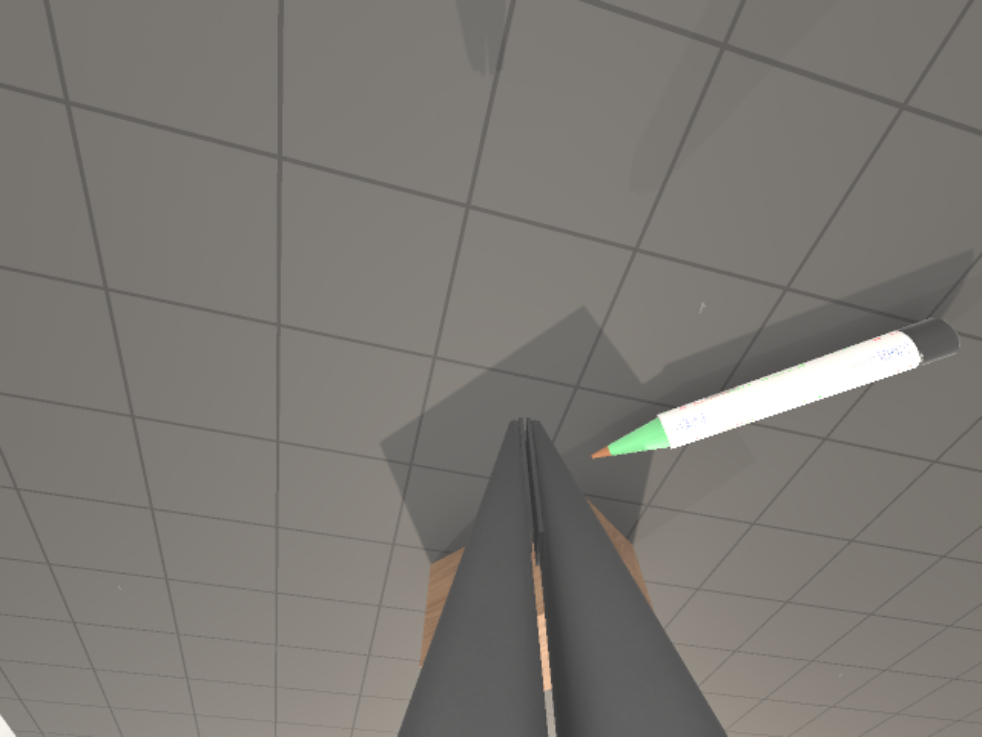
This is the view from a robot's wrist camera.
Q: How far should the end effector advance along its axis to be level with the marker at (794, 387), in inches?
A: Approximately 1.4 inches.
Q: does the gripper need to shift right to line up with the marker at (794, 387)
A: Yep
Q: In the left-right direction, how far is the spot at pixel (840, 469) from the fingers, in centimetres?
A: 15.1 centimetres right.
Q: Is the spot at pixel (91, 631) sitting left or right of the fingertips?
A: I'd say left.
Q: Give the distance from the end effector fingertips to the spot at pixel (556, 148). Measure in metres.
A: That's about 0.086 metres.
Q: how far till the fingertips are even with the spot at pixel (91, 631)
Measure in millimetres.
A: About 48 millimetres, forward only.
